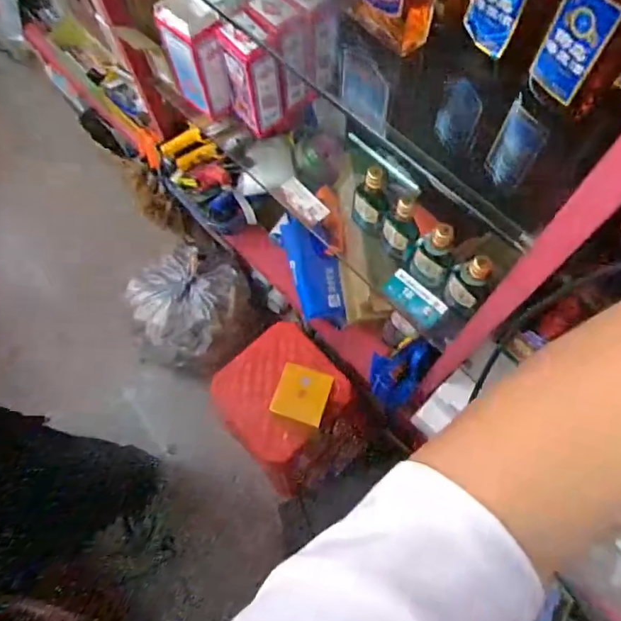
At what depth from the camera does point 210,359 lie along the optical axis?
1527 mm

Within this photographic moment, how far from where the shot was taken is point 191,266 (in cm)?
146.5

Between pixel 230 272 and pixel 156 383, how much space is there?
398mm

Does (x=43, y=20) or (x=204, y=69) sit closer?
(x=204, y=69)

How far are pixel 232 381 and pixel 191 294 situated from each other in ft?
1.156

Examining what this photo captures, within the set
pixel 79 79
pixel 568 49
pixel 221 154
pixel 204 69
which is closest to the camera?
pixel 568 49

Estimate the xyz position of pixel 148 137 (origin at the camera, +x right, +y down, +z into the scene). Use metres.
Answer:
(-0.416, -0.445, 1.261)

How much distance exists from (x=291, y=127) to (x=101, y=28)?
0.405 meters

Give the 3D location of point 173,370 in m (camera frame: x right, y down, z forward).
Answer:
(-0.408, 0.178, 1.479)

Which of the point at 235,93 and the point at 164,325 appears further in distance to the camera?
the point at 164,325

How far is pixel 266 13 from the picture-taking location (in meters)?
0.816

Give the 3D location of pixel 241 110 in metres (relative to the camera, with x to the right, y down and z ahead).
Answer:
(-0.131, -0.379, 0.926)

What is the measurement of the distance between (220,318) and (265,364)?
1.185ft

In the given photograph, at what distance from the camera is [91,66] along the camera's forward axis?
131.8 centimetres

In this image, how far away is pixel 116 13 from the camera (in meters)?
0.859

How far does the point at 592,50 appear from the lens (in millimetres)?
445

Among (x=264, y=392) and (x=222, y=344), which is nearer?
(x=264, y=392)

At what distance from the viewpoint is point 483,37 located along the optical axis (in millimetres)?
522

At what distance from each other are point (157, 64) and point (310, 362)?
716 millimetres

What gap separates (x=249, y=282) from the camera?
1.532m

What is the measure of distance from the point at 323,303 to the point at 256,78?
1.664 ft

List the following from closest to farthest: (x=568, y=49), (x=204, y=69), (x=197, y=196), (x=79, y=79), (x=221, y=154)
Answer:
(x=568, y=49), (x=204, y=69), (x=221, y=154), (x=197, y=196), (x=79, y=79)

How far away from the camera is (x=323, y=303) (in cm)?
113.9
